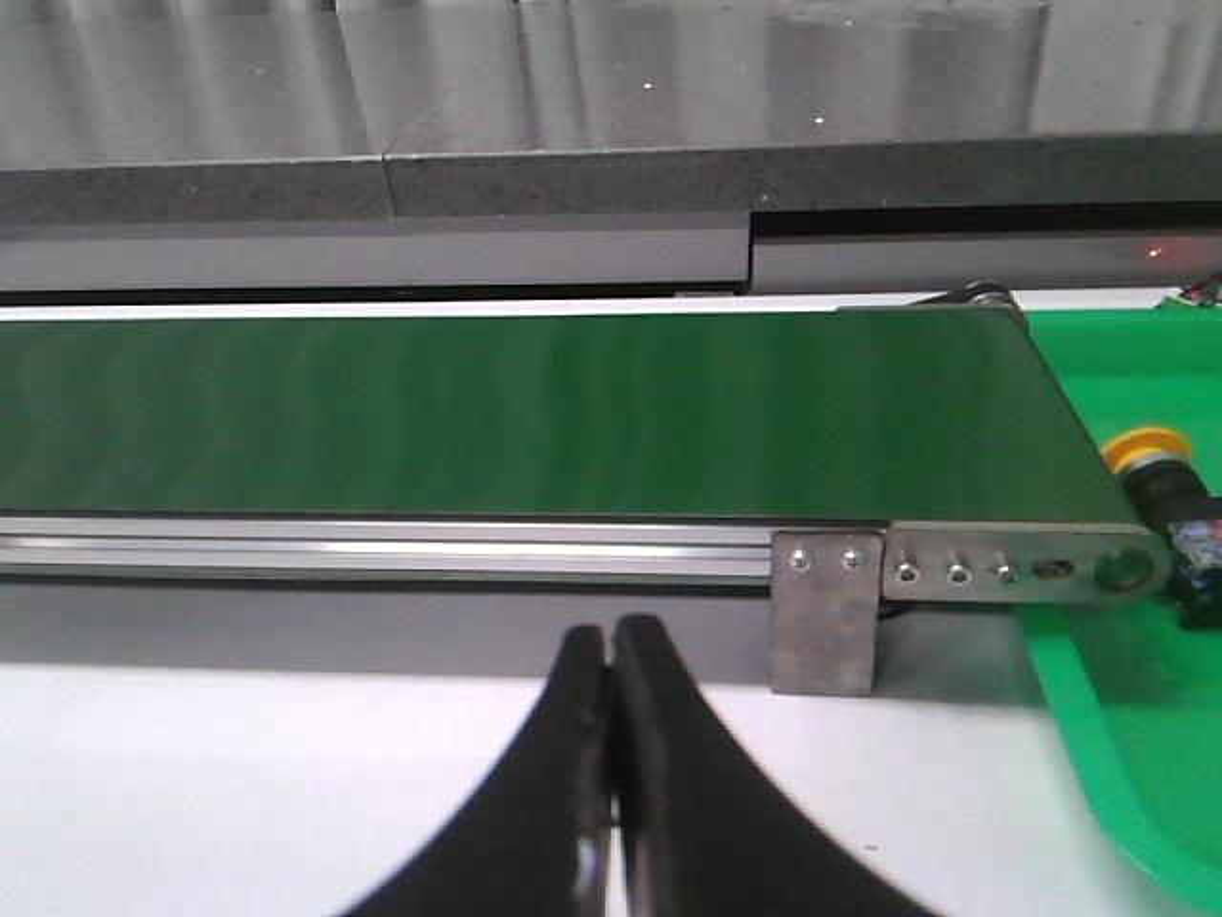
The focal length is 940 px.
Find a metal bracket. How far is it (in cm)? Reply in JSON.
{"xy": [825, 572], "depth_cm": 29.3}
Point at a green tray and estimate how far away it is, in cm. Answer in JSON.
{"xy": [1131, 679], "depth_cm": 31.3}
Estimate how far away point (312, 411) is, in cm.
36.5
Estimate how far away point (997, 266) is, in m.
0.581
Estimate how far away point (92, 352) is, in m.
0.423
